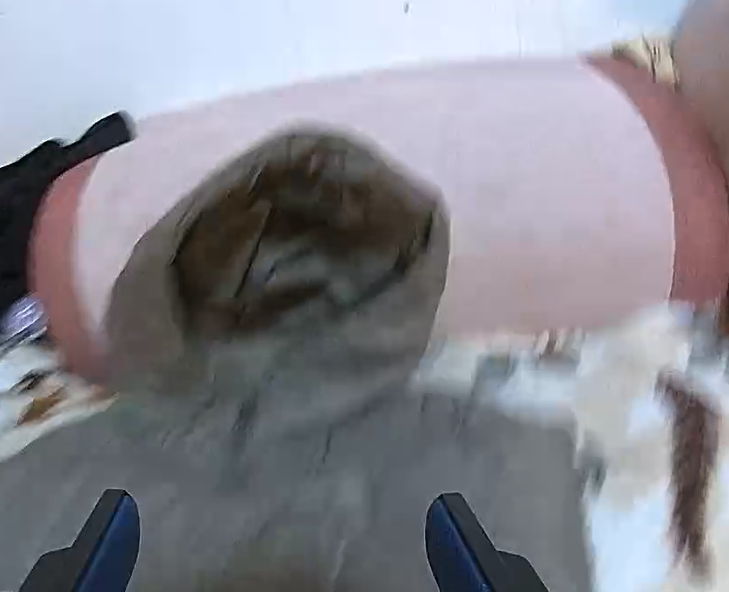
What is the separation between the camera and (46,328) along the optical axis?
1.977 ft

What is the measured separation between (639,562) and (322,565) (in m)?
0.230

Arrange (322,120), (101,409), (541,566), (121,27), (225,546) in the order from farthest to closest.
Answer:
1. (121,27)
2. (322,120)
3. (101,409)
4. (225,546)
5. (541,566)

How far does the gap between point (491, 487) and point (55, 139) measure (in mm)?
732

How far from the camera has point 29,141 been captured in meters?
0.722

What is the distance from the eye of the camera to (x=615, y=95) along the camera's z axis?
55.2 centimetres

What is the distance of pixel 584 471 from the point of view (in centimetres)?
40.0

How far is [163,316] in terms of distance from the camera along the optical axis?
402mm

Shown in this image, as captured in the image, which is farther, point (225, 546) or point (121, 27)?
point (121, 27)

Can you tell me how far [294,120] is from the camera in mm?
580

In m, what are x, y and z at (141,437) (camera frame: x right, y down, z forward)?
(-0.192, 0.122, 0.438)

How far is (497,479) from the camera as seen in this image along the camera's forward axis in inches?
13.53

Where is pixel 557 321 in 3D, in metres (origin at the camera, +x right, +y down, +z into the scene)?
(0.197, 0.023, 0.537)

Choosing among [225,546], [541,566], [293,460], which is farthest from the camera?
[293,460]

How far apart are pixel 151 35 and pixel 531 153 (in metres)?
0.514

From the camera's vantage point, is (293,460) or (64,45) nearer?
(293,460)

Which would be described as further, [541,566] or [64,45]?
[64,45]

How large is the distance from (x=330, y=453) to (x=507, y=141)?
1.126 ft

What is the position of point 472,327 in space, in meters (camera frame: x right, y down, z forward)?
(0.107, 0.029, 0.537)

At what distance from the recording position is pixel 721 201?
0.520 meters

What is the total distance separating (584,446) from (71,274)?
542mm

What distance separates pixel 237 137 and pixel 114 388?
297 millimetres

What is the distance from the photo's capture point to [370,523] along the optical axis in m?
0.336
